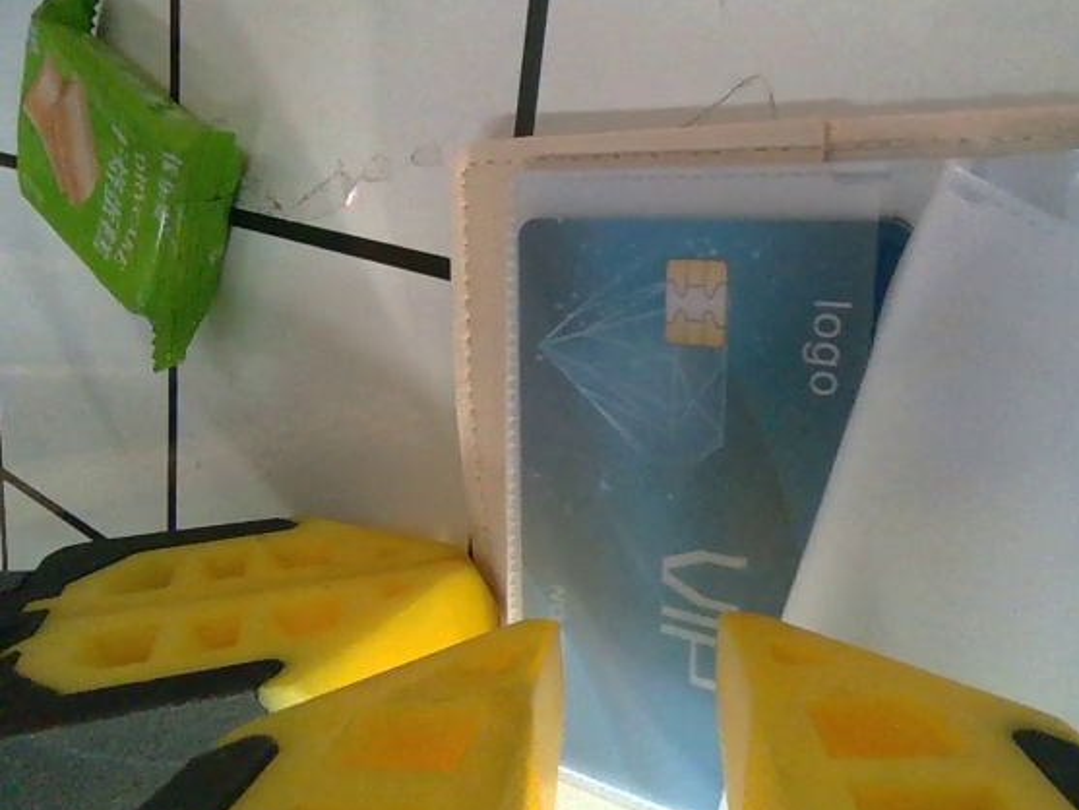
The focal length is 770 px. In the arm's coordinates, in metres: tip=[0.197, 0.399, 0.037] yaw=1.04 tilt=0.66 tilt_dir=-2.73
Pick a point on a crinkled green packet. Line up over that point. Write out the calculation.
Crinkled green packet: at (117, 146)
Where the gripper would land: (689, 618)
Offset right in the picture ≈ -0.124 m
Offset up in the picture ≈ 0.078 m
Picture right, in the arm's axes = (cos(yaw), sin(yaw)) = (cos(1.04), sin(1.04)) = (0.506, 0.862)
Picture up, in the arm's axes = (-sin(yaw), cos(yaw)) = (-0.862, 0.506)
Move = offset right * picture right + offset up * picture up = -0.124 * (0.506, 0.862) + 0.078 * (-0.862, 0.506) = (-0.130, -0.067) m
New position = tip + move = (0.197, 0.399) + (-0.130, -0.067) = (0.067, 0.332) m
Length of the move = sqrt((-0.130)^2 + (-0.067)^2) = 0.146 m
Lined up before moving (within 0.02 m)? 0.146 >= 0.02, so no
